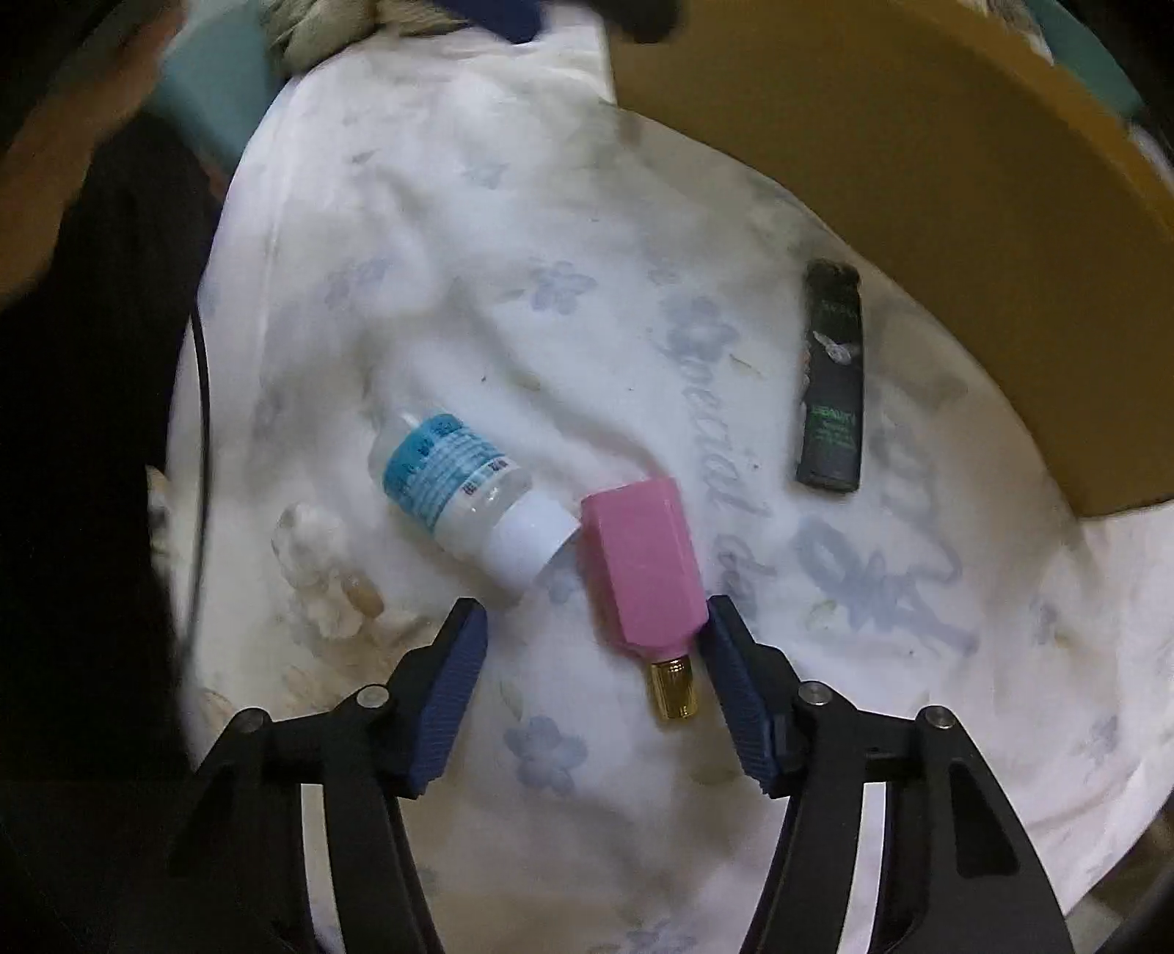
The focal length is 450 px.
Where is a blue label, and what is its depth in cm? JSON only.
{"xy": [442, 459], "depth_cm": 10.8}
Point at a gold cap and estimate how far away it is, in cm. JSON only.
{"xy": [674, 693], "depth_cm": 10.6}
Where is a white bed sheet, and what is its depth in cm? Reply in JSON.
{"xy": [446, 220], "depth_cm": 16.0}
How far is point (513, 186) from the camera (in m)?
0.16
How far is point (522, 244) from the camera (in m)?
0.15
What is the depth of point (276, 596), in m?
0.14
